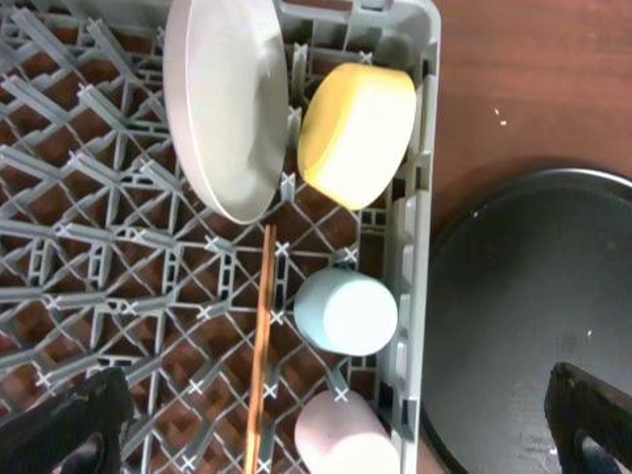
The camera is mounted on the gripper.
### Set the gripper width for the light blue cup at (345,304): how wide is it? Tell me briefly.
Around 6.0 centimetres, I'd say.

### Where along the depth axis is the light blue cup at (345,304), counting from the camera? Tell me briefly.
Close to 31.3 centimetres.

